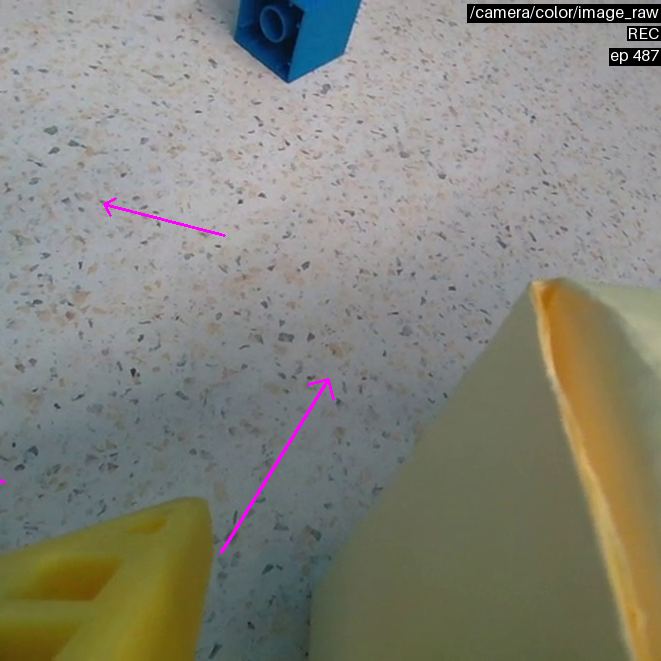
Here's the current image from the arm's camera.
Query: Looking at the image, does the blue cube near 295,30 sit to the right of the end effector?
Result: nope
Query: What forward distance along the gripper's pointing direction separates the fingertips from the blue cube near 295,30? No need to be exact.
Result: The blue cube near 295,30 is 172 mm ahead.
